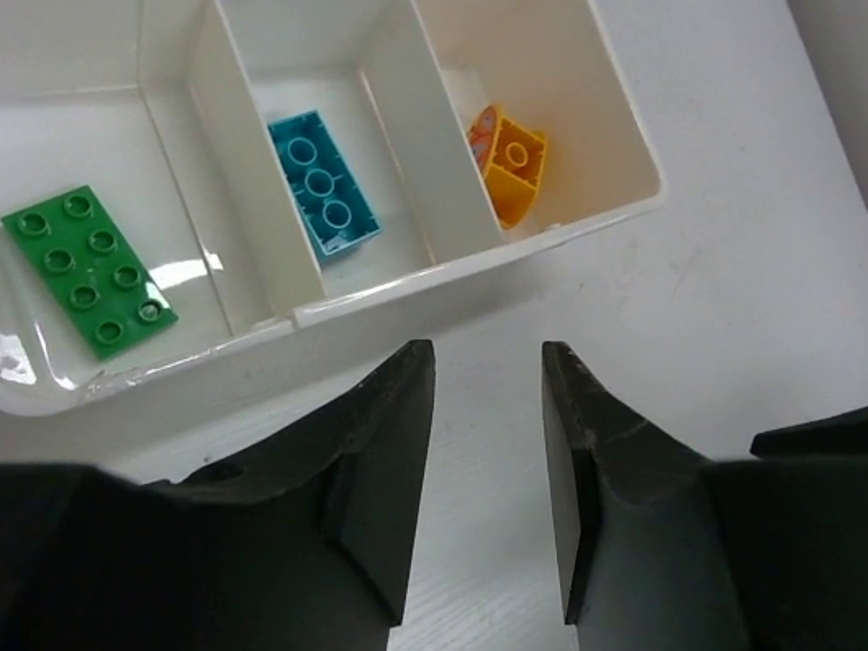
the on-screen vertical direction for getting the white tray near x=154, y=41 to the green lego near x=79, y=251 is down
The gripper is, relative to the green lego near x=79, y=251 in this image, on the right.
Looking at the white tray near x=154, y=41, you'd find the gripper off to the right in this shot.
